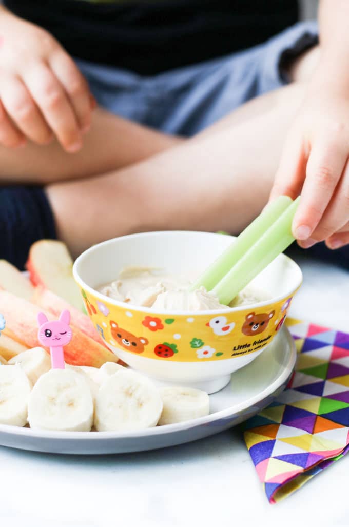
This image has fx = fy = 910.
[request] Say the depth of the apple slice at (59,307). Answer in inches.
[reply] 19.7 inches
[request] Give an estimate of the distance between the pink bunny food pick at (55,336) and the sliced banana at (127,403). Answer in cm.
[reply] 4.9 centimetres
